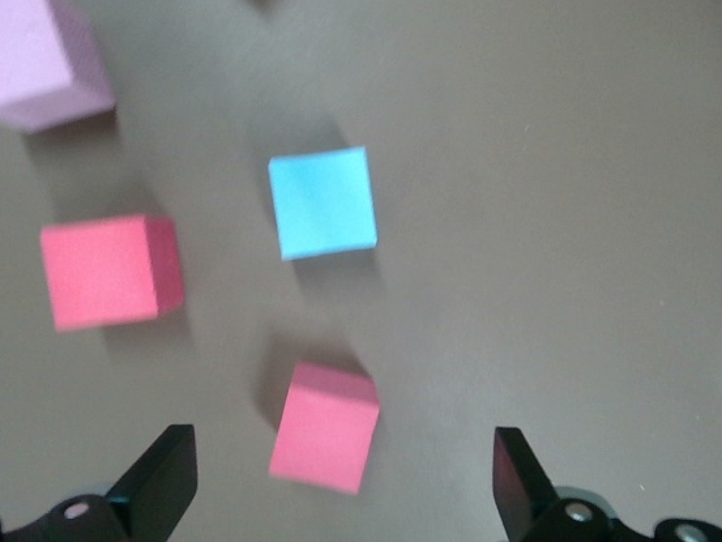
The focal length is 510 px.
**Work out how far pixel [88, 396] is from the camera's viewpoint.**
roughly 0.372 metres

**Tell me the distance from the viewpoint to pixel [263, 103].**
roughly 0.363 metres

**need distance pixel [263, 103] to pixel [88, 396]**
roughly 0.247 metres

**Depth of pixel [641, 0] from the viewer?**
roughly 0.372 metres

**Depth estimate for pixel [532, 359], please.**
roughly 0.389 metres

